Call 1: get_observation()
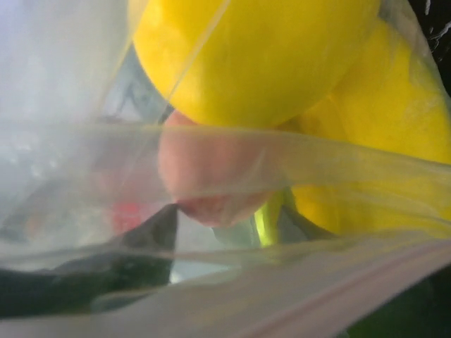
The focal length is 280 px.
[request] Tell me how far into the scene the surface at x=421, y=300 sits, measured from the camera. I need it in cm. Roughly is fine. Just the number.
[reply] 4
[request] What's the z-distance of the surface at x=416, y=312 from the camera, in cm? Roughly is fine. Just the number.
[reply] 4
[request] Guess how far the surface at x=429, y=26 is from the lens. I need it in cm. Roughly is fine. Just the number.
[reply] 15
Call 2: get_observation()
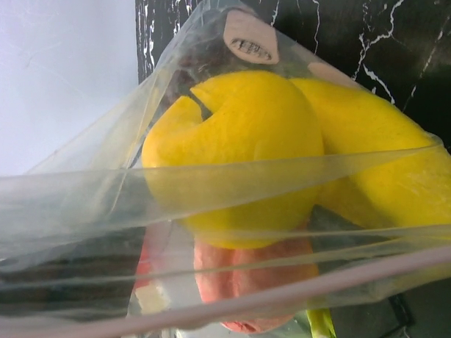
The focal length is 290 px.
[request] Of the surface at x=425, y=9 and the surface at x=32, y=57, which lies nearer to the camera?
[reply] surface at x=425, y=9
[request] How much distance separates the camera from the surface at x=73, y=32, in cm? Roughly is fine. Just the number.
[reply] 61
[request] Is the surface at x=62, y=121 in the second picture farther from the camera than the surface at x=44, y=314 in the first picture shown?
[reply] yes
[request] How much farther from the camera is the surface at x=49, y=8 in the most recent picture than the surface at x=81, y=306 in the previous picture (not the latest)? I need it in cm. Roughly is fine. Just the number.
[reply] 52
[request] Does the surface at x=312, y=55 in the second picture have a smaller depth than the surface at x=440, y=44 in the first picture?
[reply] no
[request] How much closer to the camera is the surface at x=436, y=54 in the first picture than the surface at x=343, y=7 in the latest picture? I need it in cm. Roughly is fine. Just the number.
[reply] 4
